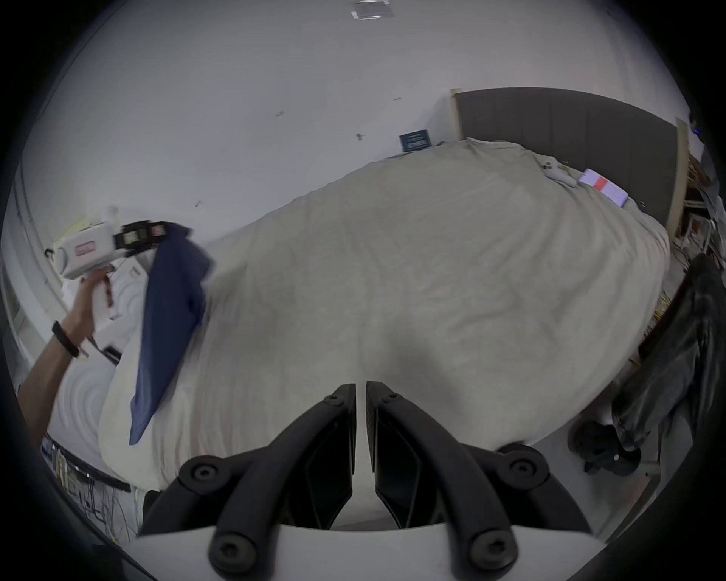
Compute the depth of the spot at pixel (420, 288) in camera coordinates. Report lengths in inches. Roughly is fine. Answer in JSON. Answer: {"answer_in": 13}
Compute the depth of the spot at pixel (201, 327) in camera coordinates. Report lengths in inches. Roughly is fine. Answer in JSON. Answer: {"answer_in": 17}
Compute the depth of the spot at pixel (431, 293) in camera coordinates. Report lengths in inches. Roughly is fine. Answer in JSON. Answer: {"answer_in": 12}
